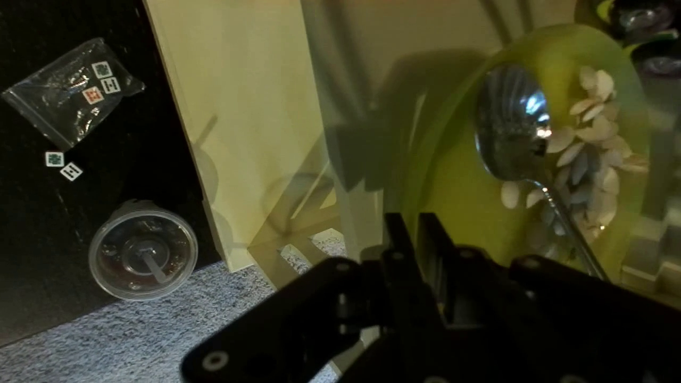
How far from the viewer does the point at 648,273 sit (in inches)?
11.11

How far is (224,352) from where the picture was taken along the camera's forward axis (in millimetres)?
86

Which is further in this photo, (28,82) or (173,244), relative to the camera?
(28,82)

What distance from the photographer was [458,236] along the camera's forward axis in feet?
0.667

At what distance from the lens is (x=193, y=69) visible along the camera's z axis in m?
0.413

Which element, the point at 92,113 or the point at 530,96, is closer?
the point at 530,96

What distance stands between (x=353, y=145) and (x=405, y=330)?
106mm

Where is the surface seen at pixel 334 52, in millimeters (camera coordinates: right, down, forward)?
(-3, -60, 165)

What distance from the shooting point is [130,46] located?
45.4 cm

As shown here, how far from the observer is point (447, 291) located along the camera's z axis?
134 mm

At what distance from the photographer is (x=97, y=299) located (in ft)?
1.636

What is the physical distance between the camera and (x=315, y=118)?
493mm

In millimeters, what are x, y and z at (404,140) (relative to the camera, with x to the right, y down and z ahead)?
(30, -26, 190)

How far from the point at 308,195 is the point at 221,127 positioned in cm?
14.0

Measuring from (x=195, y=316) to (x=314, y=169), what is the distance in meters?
0.691

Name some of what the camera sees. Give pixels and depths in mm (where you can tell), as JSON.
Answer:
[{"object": "clear plastic bag", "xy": [75, 90]}, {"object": "shiny metal spoon", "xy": [505, 127], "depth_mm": 197}, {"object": "clear round plastic cup", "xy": [142, 252]}]

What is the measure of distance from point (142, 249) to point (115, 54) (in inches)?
9.45

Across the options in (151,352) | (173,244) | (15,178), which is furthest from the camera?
(151,352)
